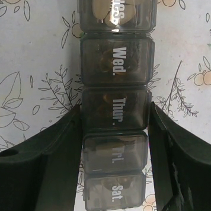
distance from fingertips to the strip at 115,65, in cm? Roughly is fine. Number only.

4

